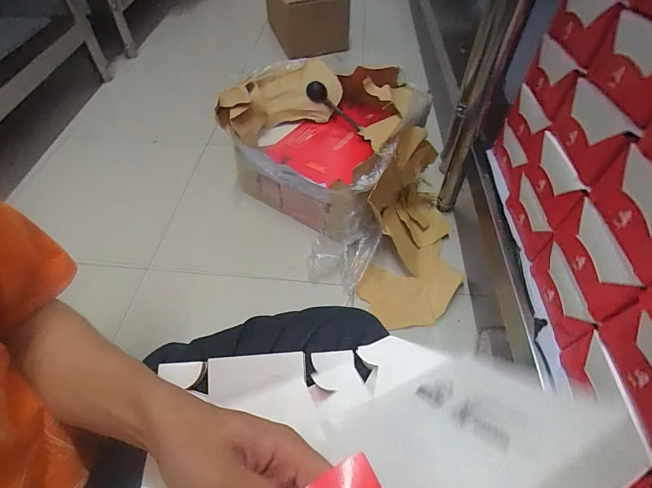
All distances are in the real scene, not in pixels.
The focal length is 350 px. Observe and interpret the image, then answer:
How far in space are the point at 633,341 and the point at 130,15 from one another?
5.779 ft

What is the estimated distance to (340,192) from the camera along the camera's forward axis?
1.950ft

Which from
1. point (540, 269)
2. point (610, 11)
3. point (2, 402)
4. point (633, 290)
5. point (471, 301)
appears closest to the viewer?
point (2, 402)

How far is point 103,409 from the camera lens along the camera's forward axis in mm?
256

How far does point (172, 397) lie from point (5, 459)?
12.2 cm

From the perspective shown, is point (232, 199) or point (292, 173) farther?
point (232, 199)

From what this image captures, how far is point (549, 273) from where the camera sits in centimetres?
42.7

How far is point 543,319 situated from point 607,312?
3.27 inches

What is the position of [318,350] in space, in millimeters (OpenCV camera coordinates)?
(-10, 127, 424)

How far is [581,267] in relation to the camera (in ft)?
1.19

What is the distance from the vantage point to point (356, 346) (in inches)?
16.89

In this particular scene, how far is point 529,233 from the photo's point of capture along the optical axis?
0.46 metres

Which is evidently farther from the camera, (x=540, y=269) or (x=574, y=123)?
(x=540, y=269)

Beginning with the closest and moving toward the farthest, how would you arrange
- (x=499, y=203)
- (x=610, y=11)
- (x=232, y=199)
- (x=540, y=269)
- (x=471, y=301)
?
(x=610, y=11) < (x=540, y=269) < (x=499, y=203) < (x=471, y=301) < (x=232, y=199)

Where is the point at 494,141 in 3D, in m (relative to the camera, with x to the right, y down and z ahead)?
(0.271, -0.167, 0.582)

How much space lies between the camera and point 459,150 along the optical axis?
2.142 ft

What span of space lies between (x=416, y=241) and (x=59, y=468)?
0.59m

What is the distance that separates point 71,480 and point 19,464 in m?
0.05

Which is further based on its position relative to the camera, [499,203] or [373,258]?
[373,258]

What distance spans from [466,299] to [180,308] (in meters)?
0.53

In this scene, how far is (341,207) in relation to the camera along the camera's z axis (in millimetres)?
621

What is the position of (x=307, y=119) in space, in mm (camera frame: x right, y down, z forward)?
(-39, -261, 734)

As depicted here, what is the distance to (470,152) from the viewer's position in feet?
2.07
